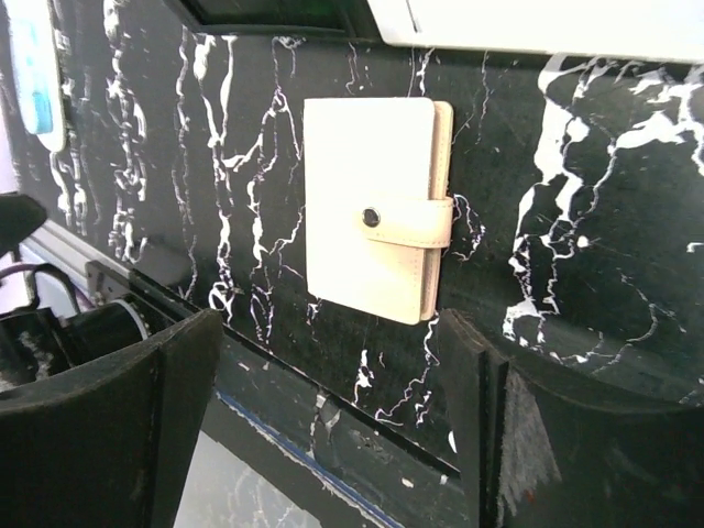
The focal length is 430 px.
Question: Need to know the nearer one: pixel (340, 385) or pixel (525, 460).
Answer: pixel (525, 460)

Question: Give me the range from the camera to pixel (521, 352). I need it in metres. No need to be exact.
Answer: 0.10

Question: Please report how much more distance separates the camera from pixel (218, 56) than from pixel (685, 113). I need it in metres. No need to be exact.
Answer: 0.12

Question: Compute the depth of pixel (479, 417) in camera coordinates. I need it in metres. No need to be exact.
Answer: 0.10

Question: From the camera, how far is pixel (510, 244) in metres? No need to be exact.
Answer: 0.19

